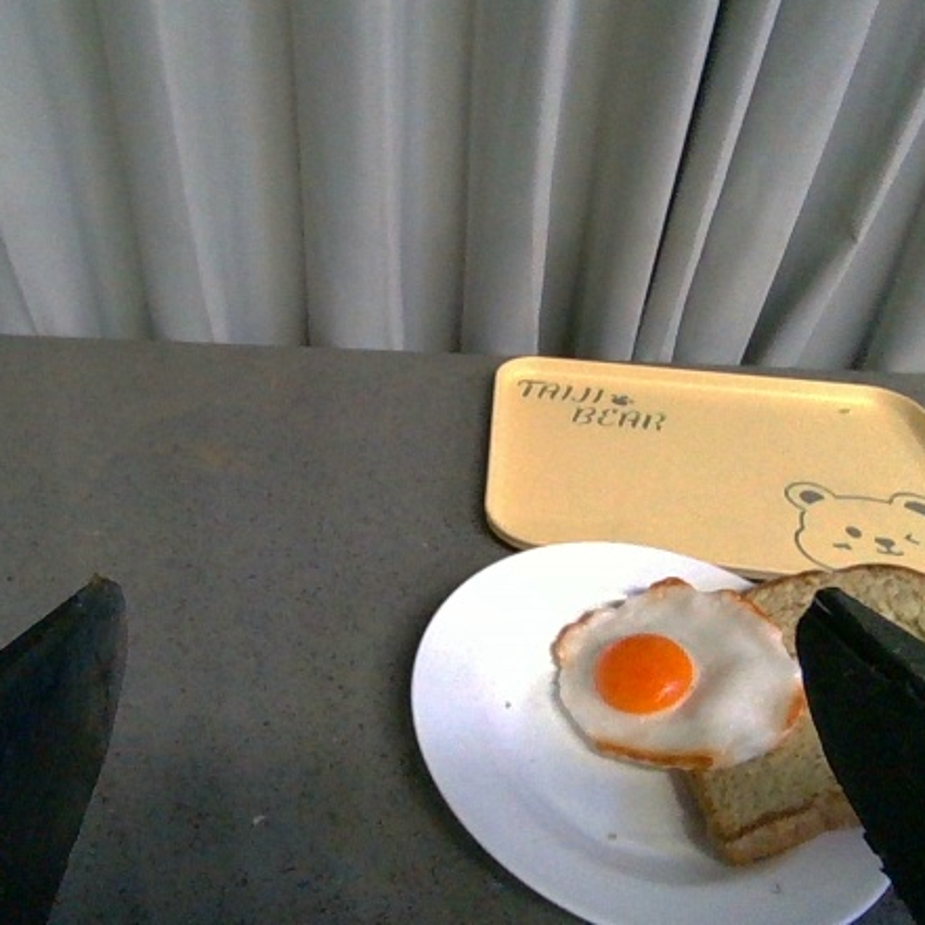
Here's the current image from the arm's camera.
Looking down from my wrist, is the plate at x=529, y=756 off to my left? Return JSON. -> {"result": false}
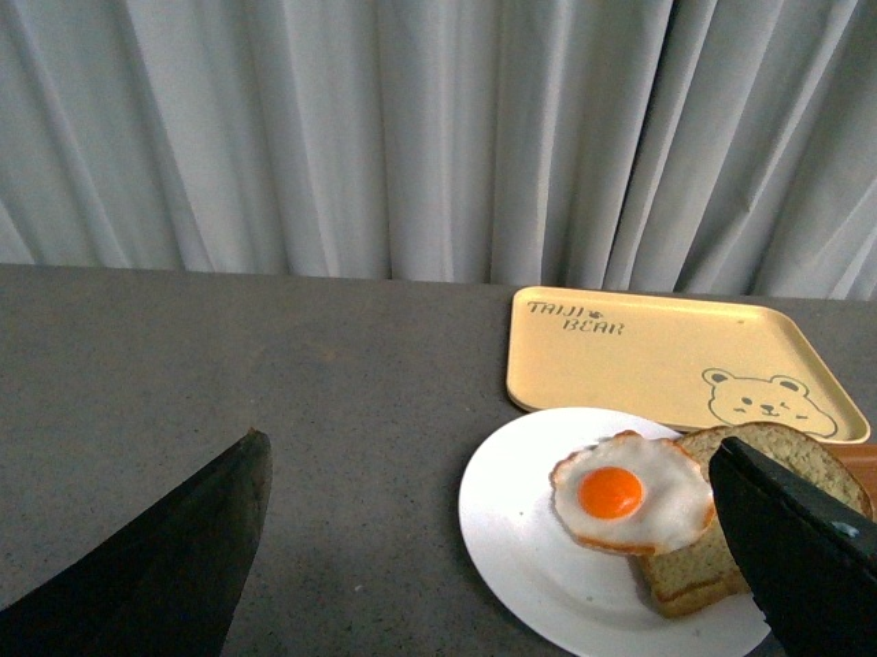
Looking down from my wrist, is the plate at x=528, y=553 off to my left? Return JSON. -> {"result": false}
